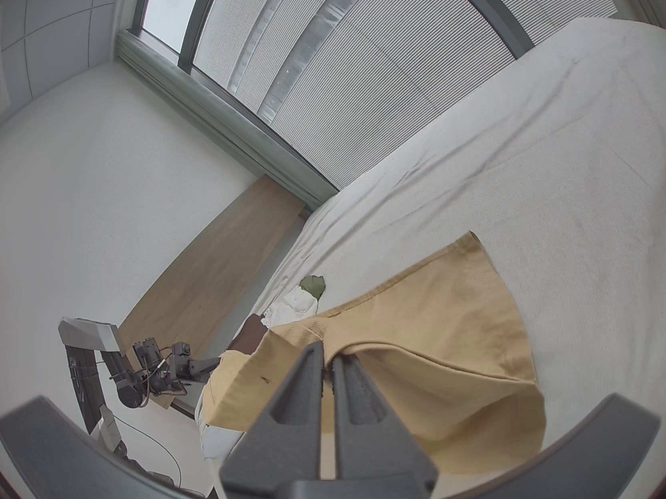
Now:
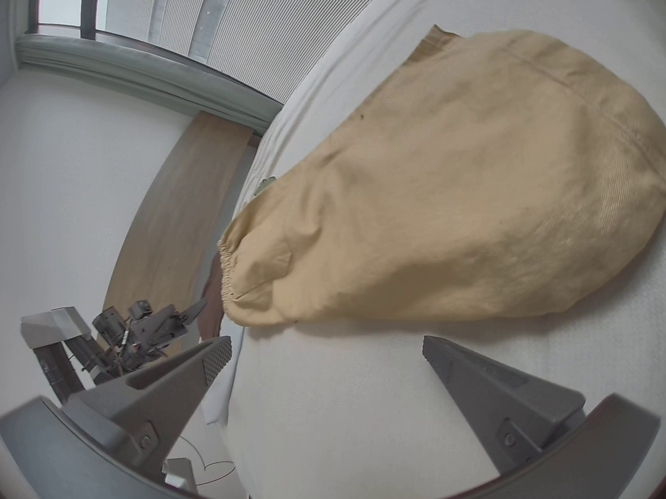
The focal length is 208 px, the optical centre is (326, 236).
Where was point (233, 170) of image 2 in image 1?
[279, 236]
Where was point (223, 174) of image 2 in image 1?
[270, 238]
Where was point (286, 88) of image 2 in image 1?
[343, 174]
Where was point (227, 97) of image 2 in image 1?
[291, 171]
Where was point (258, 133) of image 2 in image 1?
[309, 208]
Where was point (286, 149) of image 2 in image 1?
[335, 252]
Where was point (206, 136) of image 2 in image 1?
[264, 199]
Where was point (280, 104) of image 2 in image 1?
[334, 189]
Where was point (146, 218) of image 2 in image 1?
[193, 255]
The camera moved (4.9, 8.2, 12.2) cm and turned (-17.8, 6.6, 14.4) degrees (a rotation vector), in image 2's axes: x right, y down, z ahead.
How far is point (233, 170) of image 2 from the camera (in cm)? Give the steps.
In image 1: (279, 236)
Lens distortion: too large to triangulate
Depth ≈ 111.5 cm
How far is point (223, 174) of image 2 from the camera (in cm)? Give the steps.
In image 1: (270, 238)
Lens distortion: too large to triangulate
Depth ≈ 108.0 cm
